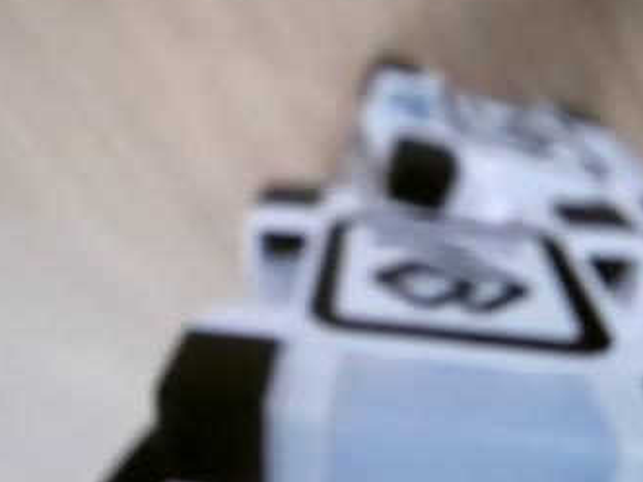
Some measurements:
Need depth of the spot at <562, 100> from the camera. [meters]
0.146
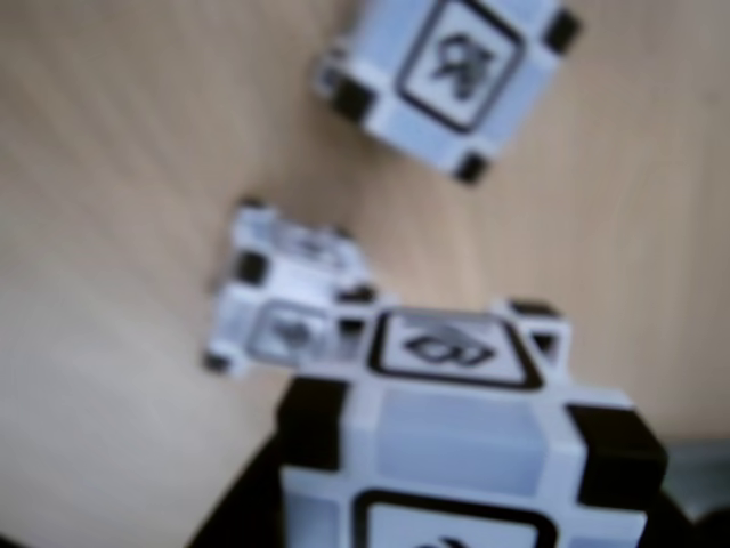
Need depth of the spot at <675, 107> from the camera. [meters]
0.134
